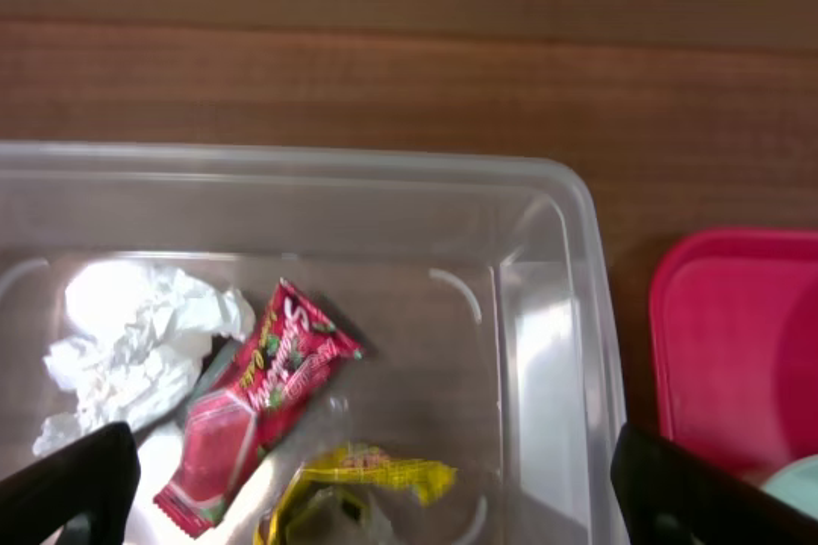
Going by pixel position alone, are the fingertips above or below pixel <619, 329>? below
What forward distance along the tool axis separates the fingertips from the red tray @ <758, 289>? about 0.172 metres
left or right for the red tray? right
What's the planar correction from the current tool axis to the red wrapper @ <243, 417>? left by 0.062 metres; down by 0.086 metres
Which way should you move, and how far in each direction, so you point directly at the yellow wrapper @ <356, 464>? left by 0.009 metres; down by 0.086 metres
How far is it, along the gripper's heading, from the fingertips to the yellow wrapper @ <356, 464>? about 0.076 metres
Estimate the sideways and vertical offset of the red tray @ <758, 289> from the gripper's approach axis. right by 0.213 metres; down by 0.056 metres
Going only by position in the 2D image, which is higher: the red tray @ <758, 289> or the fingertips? the red tray @ <758, 289>
